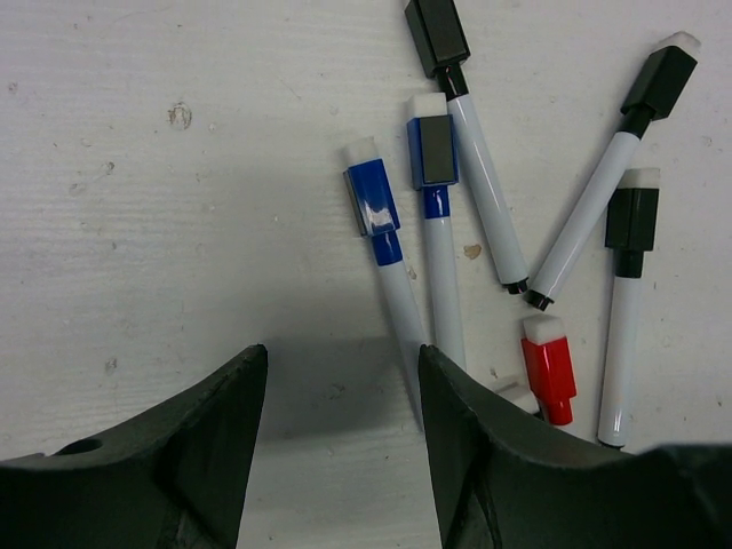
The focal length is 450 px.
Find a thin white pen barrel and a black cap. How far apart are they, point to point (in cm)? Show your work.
Thin white pen barrel: pixel (476, 162), depth ≈ 15.0 cm
Black cap: pixel (432, 20), depth ≈ 13.9 cm
Offset in the image plane ≈ 4.5 cm
Depth offset = 15.0 - 13.9 = 1.1 cm
Total distance = √(offset in the image plane² + depth offset²) = √(4.5² + 1.1²) = 4.6 cm
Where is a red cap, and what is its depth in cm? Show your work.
Position in the image: (550, 372)
Edge pixels: (530, 384), (573, 376)
Size in pixels = √((573 - 530)² + (384 - 376)²) = 44 px
True size ≈ 1.5 cm
Depth = focal length · true size / size in pixels = 450 · 1.5 / 44 = 15.3 cm
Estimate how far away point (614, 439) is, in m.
0.172
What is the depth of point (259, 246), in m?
0.147
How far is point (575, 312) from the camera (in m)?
0.172
